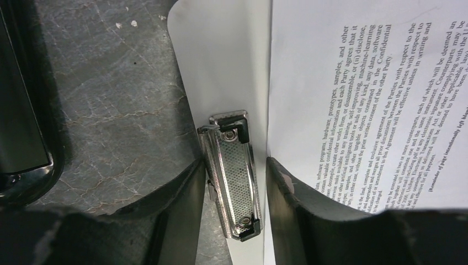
Question: how much distance between gripper fingers and the files
Answer: It's 8.2 centimeters.

Question: What is the lateral distance, with direction, from the gripper tips to the metal clip?
Answer: About 0.2 centimeters to the left.

